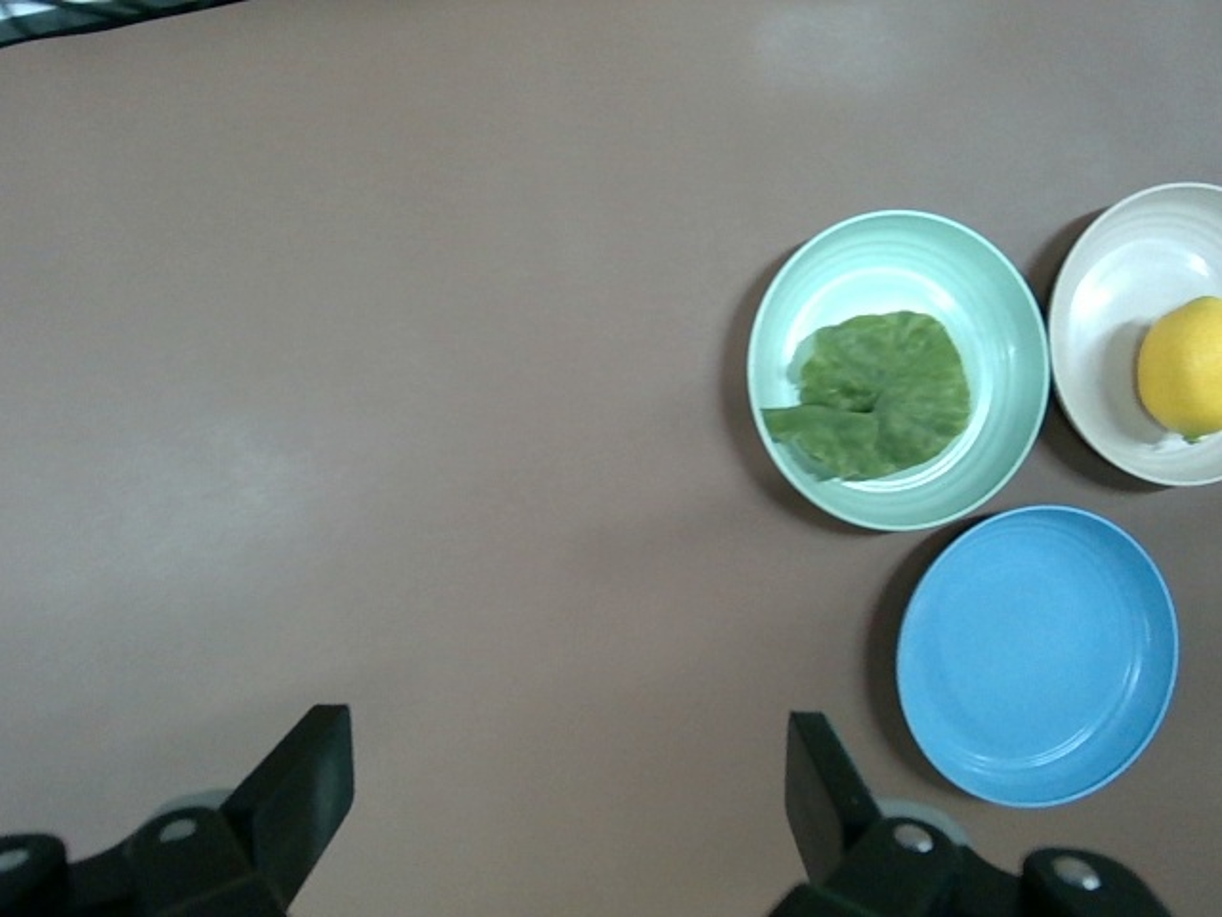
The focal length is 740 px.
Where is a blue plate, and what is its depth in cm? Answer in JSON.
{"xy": [1037, 663], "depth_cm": 49.8}
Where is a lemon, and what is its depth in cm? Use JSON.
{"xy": [1180, 344], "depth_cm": 45.7}
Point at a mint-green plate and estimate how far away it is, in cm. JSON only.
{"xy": [881, 262], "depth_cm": 47.5}
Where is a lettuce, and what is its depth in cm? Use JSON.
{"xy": [884, 396], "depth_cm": 47.3}
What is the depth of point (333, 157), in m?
0.439
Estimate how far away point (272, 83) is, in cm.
43.5
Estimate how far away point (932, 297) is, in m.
0.485
